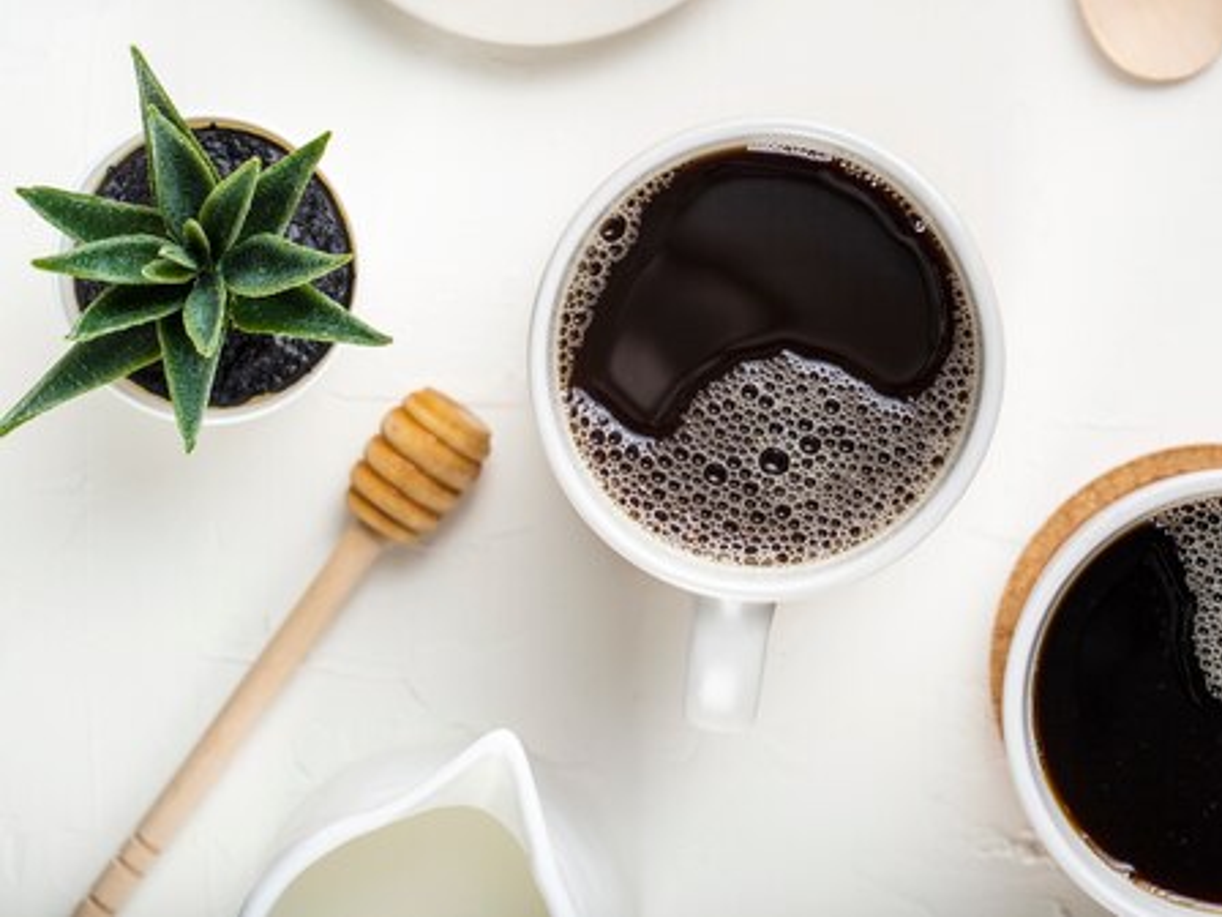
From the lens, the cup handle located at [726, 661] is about 57.4 cm away.
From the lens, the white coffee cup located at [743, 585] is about 58.3 cm away.
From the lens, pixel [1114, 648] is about 60.1 cm away.
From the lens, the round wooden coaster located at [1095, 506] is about 62.1 cm away.
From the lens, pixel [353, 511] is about 63.8 cm away.
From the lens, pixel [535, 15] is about 63.1 cm away.
